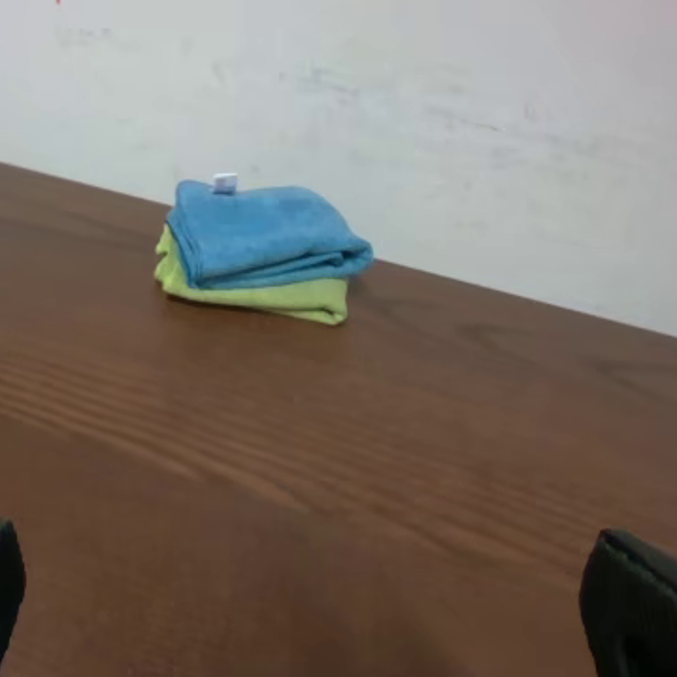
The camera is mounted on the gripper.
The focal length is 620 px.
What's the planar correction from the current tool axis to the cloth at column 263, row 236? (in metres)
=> left 0.030 m; down 0.070 m
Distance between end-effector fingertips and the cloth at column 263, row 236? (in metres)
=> 0.410 m
